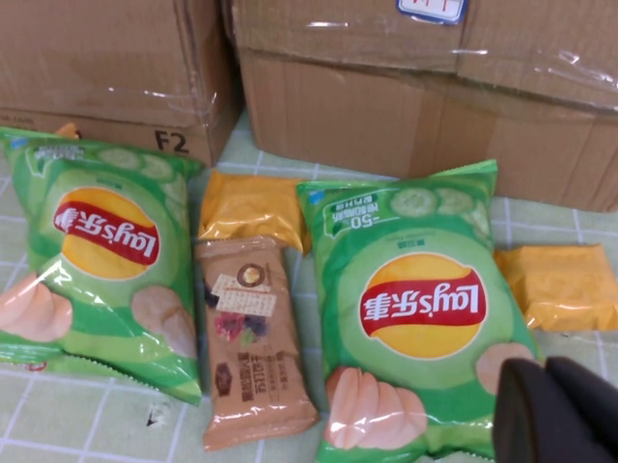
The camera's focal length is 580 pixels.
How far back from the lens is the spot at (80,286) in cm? 32.2
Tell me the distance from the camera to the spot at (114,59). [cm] 39.5
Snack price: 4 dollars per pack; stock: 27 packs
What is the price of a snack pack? The price is 4 dollars per pack.
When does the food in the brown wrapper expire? Can't tell from the photo
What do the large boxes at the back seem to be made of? Cardboard
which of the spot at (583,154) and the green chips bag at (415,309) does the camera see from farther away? spot at (583,154)
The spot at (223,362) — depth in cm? 33.9
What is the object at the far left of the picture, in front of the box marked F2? A green bag of Lay's chips
